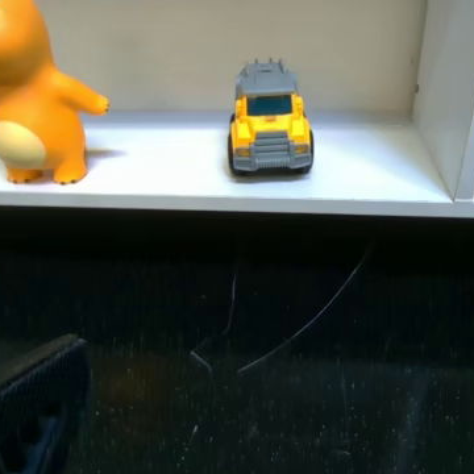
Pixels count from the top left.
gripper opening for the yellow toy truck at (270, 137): 5.6 cm
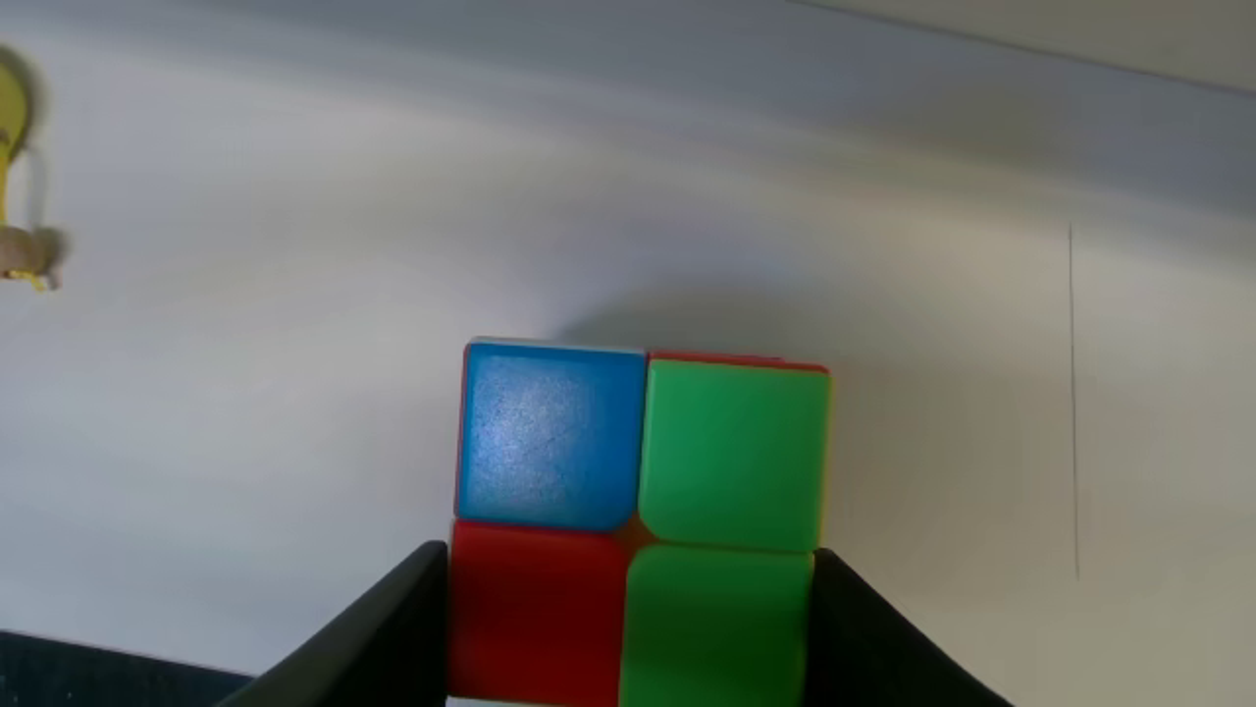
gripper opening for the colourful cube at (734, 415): 2.5 cm
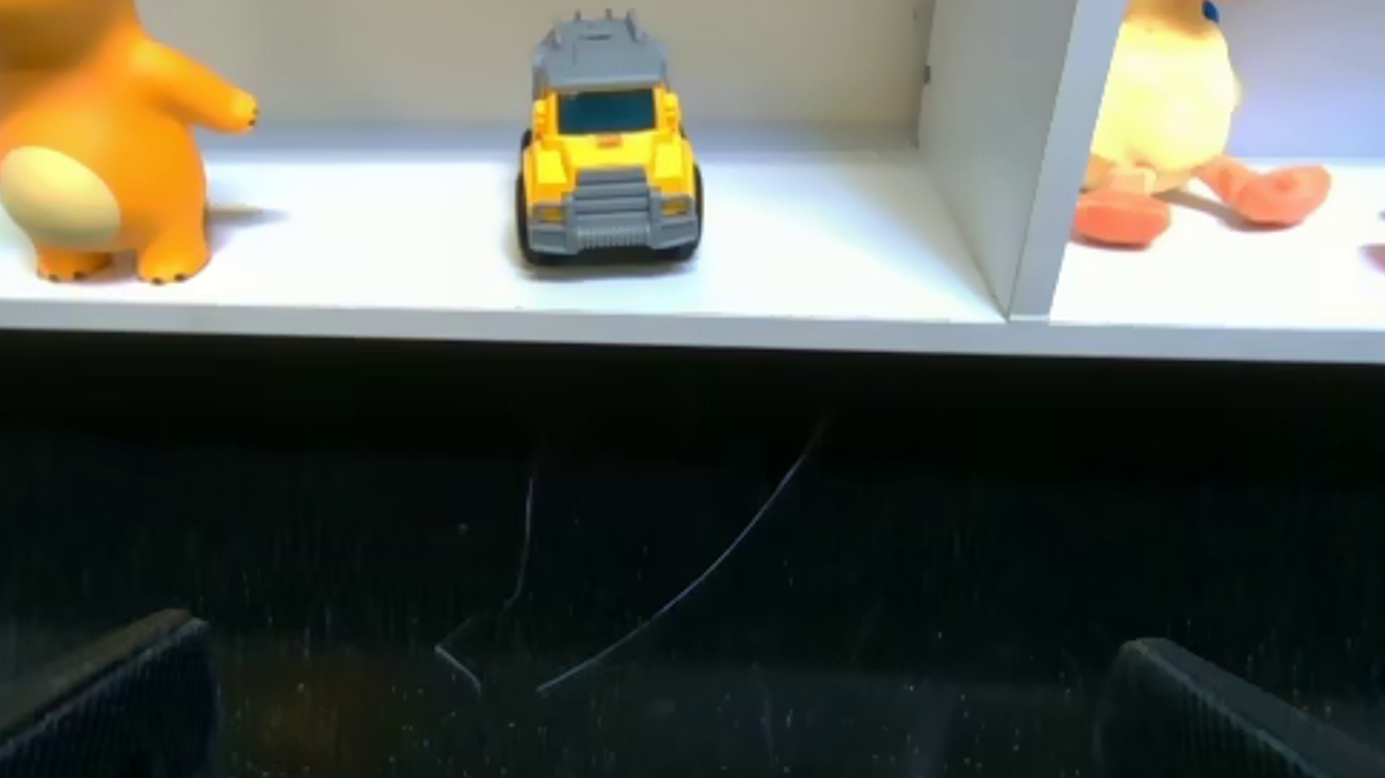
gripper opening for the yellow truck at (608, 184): 5.5 cm
